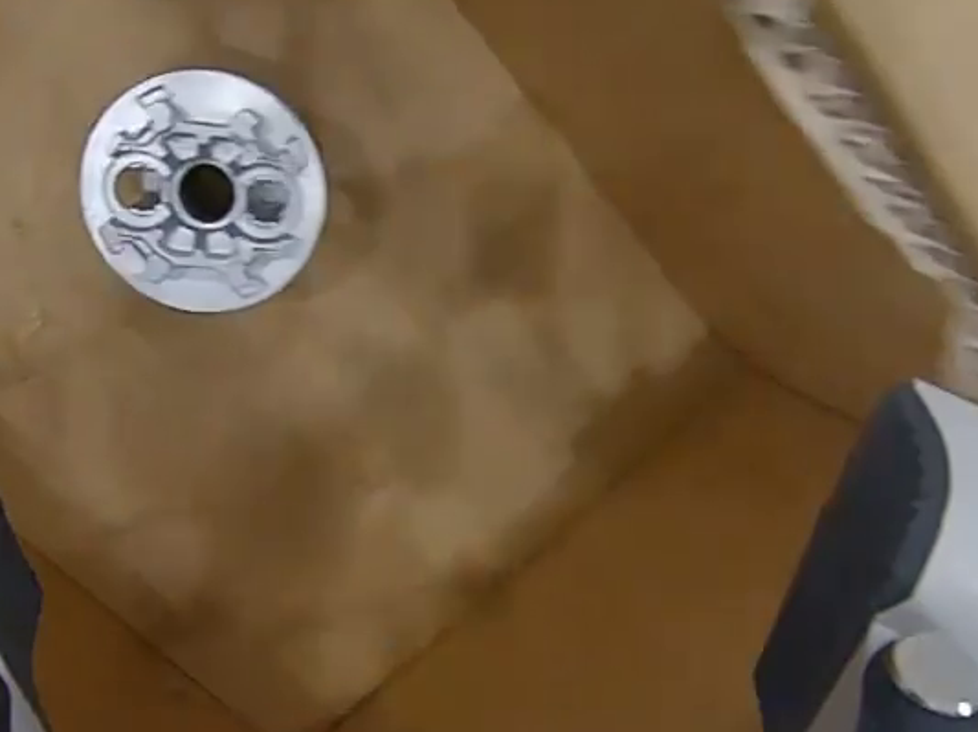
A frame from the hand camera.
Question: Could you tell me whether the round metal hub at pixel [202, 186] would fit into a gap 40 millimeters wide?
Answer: no

